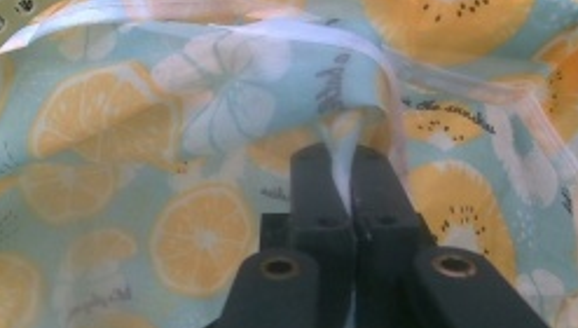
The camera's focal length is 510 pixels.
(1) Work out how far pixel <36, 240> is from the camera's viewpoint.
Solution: About 0.167 metres
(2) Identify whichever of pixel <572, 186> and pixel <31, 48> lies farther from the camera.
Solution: Pixel <572, 186>
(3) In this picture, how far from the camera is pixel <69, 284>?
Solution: About 0.170 metres
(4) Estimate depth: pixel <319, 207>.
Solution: About 0.087 metres
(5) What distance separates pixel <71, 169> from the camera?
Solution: About 0.161 metres
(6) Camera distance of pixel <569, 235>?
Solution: About 0.165 metres
